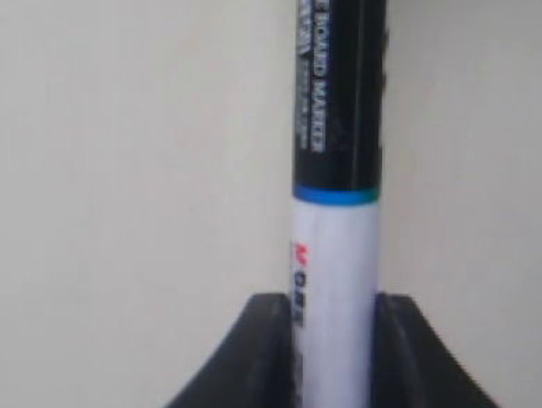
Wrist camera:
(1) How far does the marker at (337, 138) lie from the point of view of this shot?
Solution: The camera is 0.094 m from the marker at (337, 138).
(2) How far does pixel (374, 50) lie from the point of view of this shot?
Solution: The camera is 0.092 m from pixel (374, 50).
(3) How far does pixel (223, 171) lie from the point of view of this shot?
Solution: The camera is 0.150 m from pixel (223, 171).
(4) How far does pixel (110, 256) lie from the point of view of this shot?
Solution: The camera is 0.163 m from pixel (110, 256).
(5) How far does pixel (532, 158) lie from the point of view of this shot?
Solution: The camera is 0.134 m from pixel (532, 158).
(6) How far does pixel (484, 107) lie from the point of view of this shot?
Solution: The camera is 0.133 m from pixel (484, 107).
